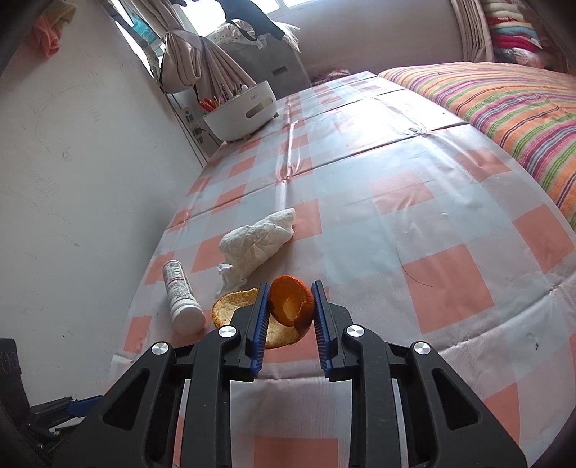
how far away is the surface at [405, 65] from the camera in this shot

It's about 131 cm away.

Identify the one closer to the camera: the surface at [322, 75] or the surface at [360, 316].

The surface at [360, 316].

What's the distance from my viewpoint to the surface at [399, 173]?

Its depth is about 21 cm.

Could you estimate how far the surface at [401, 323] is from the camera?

The camera is 12 cm from the surface at [401, 323].

